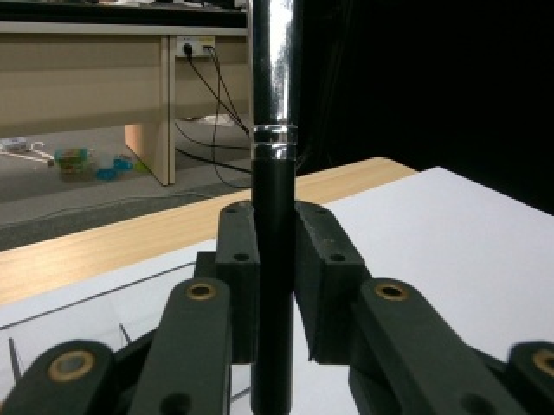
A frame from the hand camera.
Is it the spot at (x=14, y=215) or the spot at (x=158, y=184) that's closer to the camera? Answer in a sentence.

Between the spot at (x=14, y=215) and the spot at (x=158, y=184), the one closer to the camera is the spot at (x=14, y=215).

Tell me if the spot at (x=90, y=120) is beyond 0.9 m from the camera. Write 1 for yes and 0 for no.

1

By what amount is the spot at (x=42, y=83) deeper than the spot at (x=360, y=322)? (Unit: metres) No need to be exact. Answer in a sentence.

The additional distance from the camera to the spot at (x=42, y=83), beyond the spot at (x=360, y=322), is 1.2 m.

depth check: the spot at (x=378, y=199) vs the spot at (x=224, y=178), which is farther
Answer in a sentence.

Of the pair the spot at (x=378, y=199) and the spot at (x=224, y=178), the one farther out is the spot at (x=224, y=178).

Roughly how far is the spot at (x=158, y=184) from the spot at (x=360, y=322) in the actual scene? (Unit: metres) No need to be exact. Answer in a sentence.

The segment joining the spot at (x=158, y=184) and the spot at (x=360, y=322) has a length of 1.9 m.

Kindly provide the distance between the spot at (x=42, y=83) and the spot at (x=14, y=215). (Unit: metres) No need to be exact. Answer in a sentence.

In the real scene, the spot at (x=42, y=83) and the spot at (x=14, y=215) are separated by 0.6 m, point to point.

